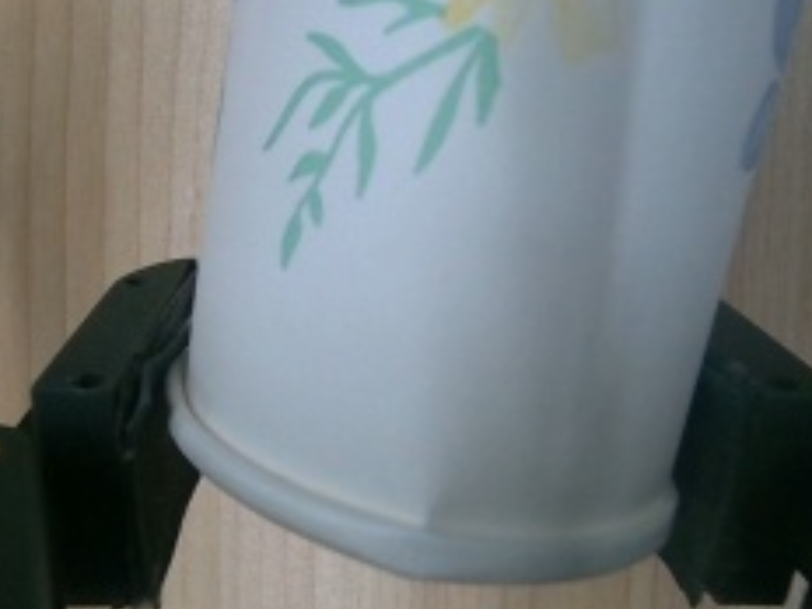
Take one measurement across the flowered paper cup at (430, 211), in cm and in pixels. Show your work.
Real size ≈ 4.7 cm
Edges: (217, 176), (725, 260)
Apparent size = √((725 - 217)² + (260 - 176)²) = 515 px
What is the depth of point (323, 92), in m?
0.06
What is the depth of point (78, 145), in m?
0.18
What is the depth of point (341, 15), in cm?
6.0
